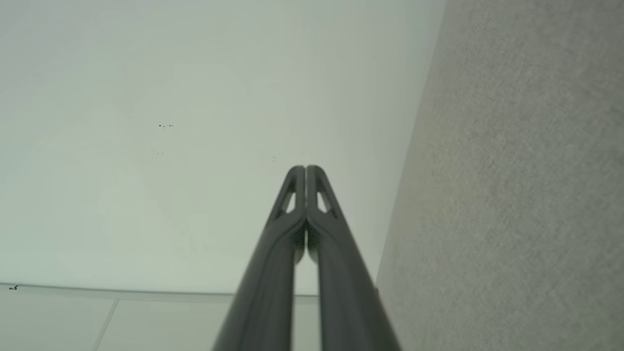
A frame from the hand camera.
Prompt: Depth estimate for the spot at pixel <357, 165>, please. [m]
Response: 0.612 meters

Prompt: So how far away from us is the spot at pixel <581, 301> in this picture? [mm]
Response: 149 millimeters

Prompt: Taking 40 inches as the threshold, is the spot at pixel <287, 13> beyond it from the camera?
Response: Nope

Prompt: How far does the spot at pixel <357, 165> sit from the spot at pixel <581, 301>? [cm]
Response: 47.3 centimeters

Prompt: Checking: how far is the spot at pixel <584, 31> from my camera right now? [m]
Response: 0.140 meters

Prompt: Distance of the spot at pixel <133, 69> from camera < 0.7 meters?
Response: Yep

